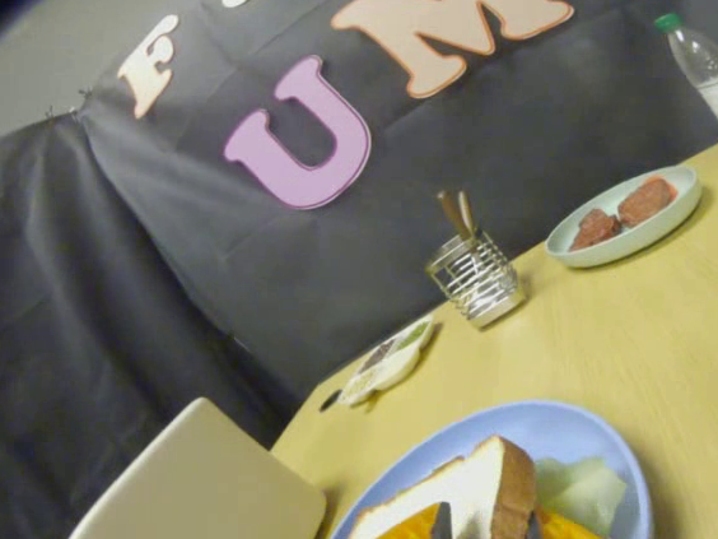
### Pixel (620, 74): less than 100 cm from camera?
Yes

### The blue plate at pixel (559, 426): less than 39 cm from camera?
Yes

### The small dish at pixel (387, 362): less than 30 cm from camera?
No

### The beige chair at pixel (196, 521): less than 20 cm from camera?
No

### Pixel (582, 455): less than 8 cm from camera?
No

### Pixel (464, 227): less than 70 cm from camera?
Yes

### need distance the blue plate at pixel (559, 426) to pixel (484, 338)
The distance is about 27.2 cm.

